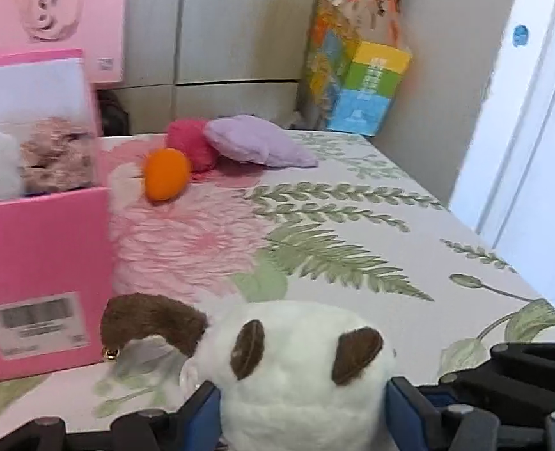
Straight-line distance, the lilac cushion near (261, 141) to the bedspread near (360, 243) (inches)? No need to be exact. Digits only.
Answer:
5
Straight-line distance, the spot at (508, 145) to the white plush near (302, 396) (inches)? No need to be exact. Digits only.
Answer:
29
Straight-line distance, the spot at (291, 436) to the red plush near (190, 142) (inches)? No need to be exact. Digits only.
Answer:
14
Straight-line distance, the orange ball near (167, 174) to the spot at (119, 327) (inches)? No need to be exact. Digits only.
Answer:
9
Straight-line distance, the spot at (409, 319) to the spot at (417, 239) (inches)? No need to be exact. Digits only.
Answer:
4
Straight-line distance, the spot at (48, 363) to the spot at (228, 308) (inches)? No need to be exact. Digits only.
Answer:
5
